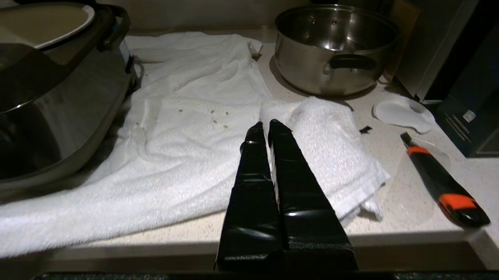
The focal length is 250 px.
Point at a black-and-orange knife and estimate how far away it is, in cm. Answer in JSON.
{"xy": [445, 183], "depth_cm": 35.3}
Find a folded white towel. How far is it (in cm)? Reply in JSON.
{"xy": [327, 132], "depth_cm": 34.3}
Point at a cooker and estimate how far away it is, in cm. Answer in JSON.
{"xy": [50, 105], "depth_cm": 28.7}
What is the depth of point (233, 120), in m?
0.46
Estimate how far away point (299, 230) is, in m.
0.07
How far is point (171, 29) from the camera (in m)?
0.71
